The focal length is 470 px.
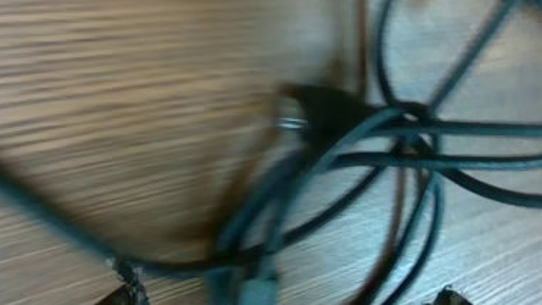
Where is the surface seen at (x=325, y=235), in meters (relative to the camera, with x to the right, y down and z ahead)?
(0.024, 0.036, 0.205)

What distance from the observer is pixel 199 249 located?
17.6cm

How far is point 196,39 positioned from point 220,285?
0.091 m

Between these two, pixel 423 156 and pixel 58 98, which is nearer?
pixel 58 98

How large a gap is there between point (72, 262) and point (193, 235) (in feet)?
0.134

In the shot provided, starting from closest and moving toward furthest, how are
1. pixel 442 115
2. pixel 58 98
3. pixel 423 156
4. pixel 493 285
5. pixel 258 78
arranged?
pixel 58 98, pixel 258 78, pixel 423 156, pixel 442 115, pixel 493 285

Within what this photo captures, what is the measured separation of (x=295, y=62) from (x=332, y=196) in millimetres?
61

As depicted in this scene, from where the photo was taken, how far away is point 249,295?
17.2cm

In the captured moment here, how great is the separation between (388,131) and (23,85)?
0.126 meters

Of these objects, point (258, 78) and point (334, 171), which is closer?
point (258, 78)

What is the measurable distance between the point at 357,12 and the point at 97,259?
13.1cm

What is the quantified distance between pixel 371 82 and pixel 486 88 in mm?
76

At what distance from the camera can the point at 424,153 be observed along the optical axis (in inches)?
7.72

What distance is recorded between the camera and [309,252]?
0.203 meters

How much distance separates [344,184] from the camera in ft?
0.661

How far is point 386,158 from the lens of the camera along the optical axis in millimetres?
187

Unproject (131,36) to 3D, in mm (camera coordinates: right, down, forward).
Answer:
(-42, -35, 145)

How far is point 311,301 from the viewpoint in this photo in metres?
0.211

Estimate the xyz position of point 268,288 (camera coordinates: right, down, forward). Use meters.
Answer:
(-0.001, 0.050, 0.174)

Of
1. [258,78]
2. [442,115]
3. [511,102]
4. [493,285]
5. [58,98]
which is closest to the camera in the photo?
[58,98]

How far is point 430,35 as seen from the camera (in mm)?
202

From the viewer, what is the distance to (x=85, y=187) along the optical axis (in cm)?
15.1

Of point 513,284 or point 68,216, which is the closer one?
point 68,216
